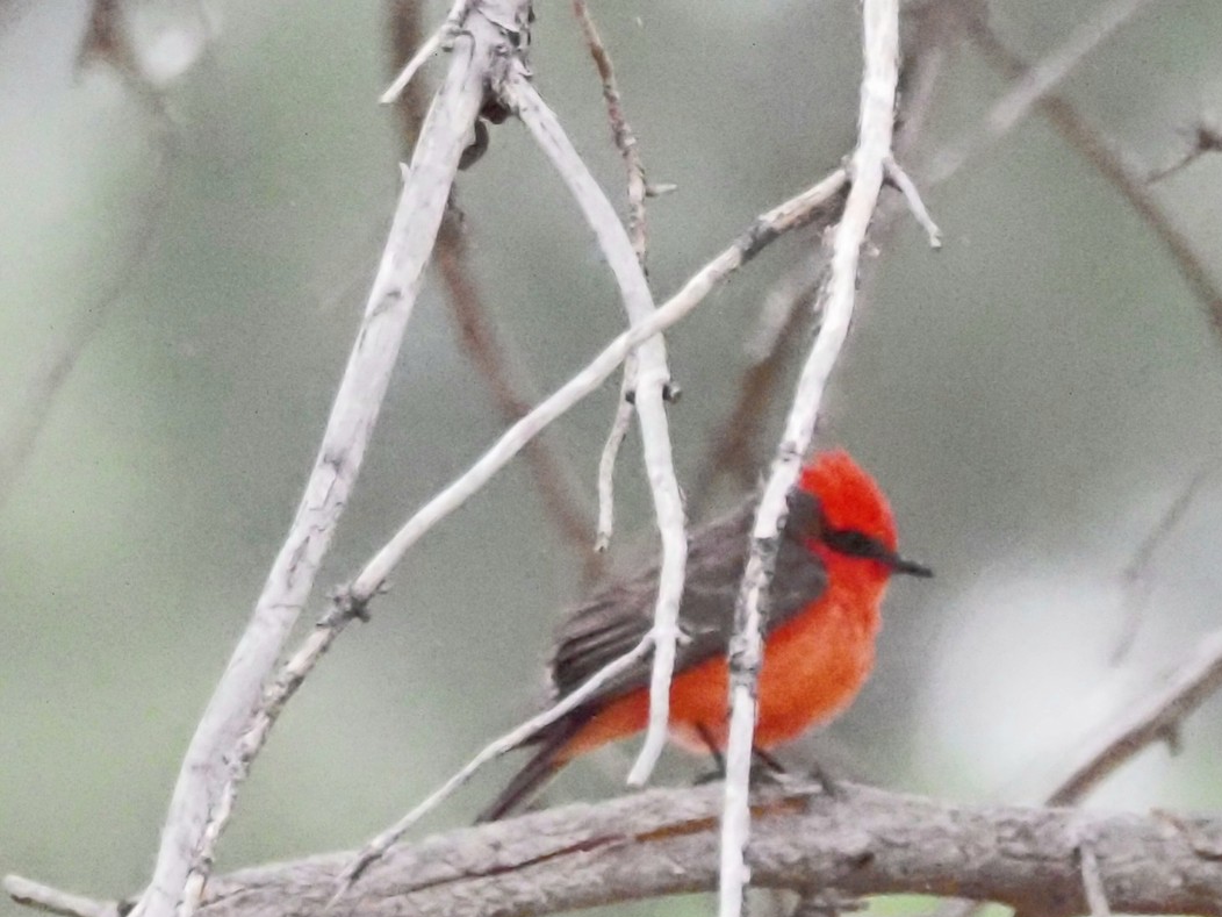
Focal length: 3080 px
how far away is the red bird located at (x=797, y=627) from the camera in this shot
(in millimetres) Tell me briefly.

The distance from the camera to the red bird located at (x=797, y=627) is 773 millimetres.

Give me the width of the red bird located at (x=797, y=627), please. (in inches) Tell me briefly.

The red bird located at (x=797, y=627) is roughly 2.2 inches across.

